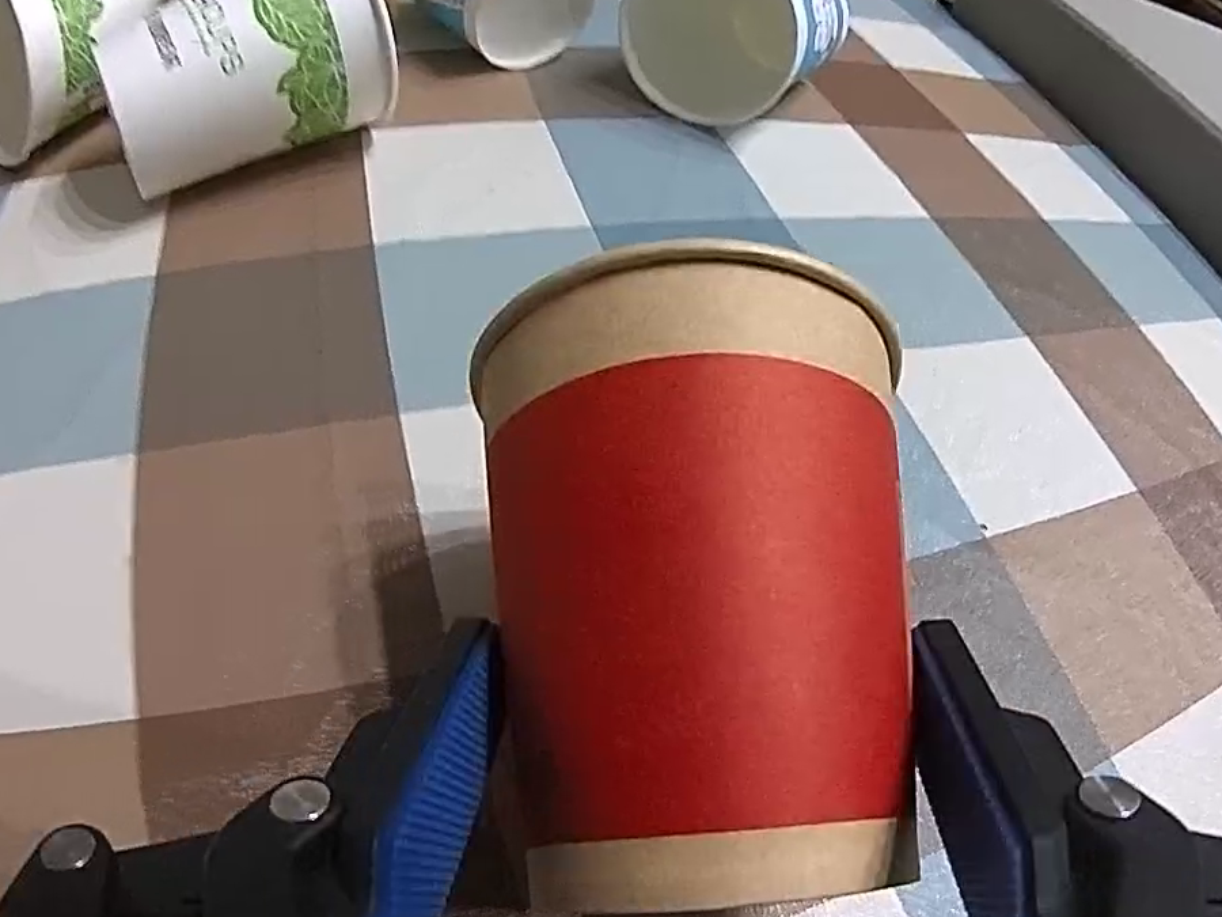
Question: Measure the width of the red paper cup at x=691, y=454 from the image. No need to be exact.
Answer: 5 cm

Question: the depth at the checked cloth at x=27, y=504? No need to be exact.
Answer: 14 cm

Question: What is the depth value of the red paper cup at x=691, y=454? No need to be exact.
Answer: 10 cm

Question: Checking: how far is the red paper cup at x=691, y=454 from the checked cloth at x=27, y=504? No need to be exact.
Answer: 15 cm

